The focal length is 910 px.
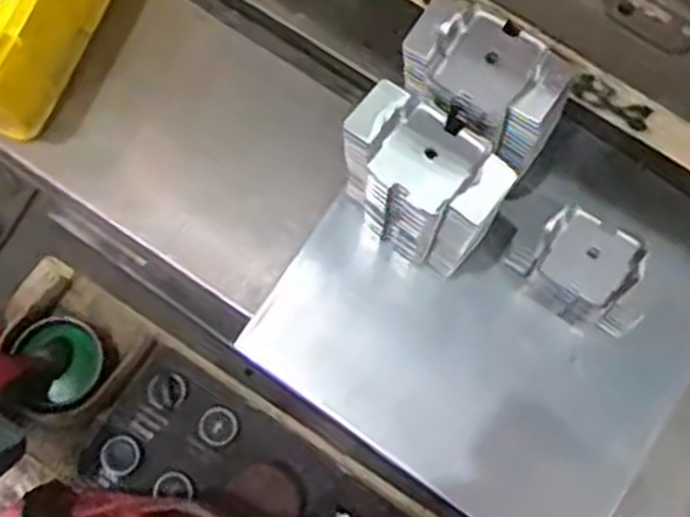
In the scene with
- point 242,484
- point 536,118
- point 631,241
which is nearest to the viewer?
point 536,118

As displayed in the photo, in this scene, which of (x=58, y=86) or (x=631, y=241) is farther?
(x=58, y=86)

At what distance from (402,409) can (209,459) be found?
19.0 centimetres

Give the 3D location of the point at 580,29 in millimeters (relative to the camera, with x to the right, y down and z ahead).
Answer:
(138, -135, 537)

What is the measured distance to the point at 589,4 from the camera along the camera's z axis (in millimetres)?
535

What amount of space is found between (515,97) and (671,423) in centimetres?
25.8

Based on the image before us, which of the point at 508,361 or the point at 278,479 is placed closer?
the point at 508,361

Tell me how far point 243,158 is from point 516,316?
0.729ft

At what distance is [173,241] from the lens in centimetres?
63.7

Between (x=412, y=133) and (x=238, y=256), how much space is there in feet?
0.615

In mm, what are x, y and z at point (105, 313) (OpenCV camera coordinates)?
(-199, 45, 748)

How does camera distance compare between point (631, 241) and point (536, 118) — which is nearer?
point (536, 118)

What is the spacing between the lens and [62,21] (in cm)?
62.5

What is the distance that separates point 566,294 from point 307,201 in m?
0.187

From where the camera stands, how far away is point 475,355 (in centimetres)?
62.8

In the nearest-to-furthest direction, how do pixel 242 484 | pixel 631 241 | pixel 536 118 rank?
1. pixel 536 118
2. pixel 631 241
3. pixel 242 484

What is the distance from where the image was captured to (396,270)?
634 mm

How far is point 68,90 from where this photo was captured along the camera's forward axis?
64.1 centimetres

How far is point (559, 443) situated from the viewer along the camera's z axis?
2.010 ft

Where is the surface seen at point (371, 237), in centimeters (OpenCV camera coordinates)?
(1.8, -1.5, 63.8)

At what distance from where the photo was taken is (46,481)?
727 mm

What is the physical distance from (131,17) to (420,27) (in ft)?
0.818

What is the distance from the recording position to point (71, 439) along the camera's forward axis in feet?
2.386
